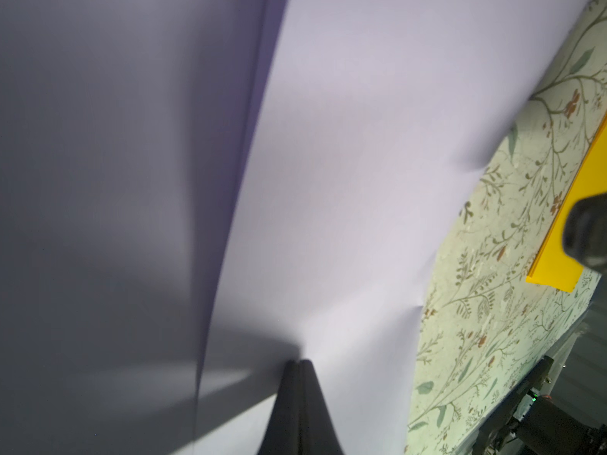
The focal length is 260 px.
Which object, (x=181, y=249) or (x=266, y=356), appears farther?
(x=266, y=356)

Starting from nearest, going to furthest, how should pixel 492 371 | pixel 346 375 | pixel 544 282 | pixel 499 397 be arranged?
pixel 346 375 → pixel 544 282 → pixel 492 371 → pixel 499 397

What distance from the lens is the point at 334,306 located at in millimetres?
94

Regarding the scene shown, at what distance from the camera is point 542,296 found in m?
0.278

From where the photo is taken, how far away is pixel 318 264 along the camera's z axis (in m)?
0.083

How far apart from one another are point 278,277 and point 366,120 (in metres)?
0.047

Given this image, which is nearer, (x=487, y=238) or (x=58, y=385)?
(x=58, y=385)

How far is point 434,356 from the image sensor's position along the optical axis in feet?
0.569

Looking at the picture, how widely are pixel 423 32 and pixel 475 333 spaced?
21.4 cm

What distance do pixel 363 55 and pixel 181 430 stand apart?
107 millimetres

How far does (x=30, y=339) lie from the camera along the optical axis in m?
0.049

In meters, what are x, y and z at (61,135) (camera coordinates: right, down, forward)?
(-0.042, -0.015, 0.044)

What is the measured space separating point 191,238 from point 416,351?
0.148 meters

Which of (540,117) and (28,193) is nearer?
(28,193)

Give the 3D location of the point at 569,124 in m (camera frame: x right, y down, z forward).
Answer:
(0.176, -0.064, 0.175)

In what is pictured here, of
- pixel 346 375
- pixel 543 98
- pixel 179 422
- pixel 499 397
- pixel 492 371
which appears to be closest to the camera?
pixel 179 422

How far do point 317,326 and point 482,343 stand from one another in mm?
201

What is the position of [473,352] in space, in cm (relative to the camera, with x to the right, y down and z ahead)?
(13.9, 9.6, 21.7)

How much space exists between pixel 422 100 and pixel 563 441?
47.1 cm

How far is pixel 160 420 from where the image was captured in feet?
0.234

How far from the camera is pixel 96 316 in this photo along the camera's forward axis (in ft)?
0.178

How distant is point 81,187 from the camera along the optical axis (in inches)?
1.86

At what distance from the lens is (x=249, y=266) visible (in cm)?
7.0
